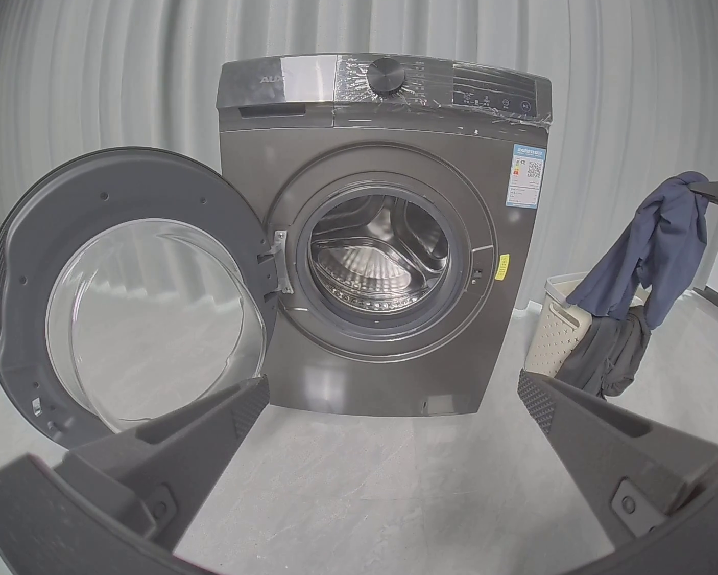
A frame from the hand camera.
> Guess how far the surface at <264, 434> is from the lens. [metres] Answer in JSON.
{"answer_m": 0.674}
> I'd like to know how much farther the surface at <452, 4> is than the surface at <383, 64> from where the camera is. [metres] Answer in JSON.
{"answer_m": 0.240}
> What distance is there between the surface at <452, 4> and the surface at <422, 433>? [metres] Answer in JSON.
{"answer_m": 1.371}
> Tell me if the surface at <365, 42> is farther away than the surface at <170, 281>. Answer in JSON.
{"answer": false}
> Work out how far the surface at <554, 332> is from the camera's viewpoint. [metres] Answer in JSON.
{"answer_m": 0.665}
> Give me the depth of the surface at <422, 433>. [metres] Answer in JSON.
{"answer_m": 0.679}
